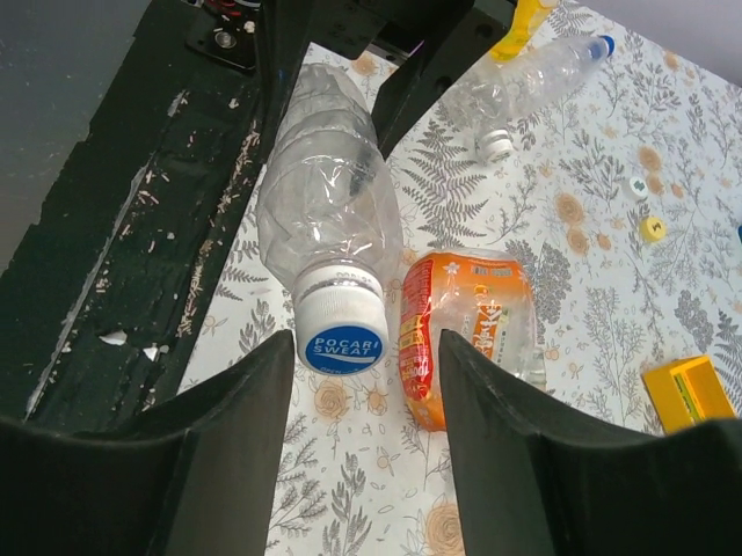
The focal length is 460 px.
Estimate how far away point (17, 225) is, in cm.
33.8
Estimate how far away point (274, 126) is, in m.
0.23
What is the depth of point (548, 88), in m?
0.56
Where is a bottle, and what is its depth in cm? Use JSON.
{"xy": [326, 211], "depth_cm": 17.0}
